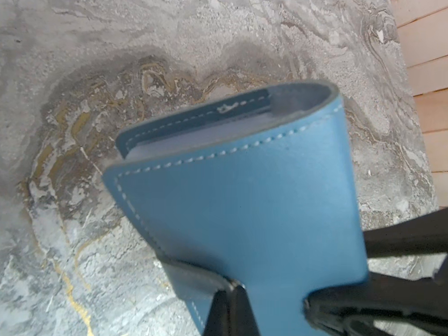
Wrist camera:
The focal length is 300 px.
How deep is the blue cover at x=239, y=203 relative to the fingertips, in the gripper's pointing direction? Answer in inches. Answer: Approx. 0.5 in
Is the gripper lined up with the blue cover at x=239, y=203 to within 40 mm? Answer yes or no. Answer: Yes
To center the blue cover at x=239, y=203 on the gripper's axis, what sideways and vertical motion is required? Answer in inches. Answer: Right: 0.2 in, up: 1.1 in
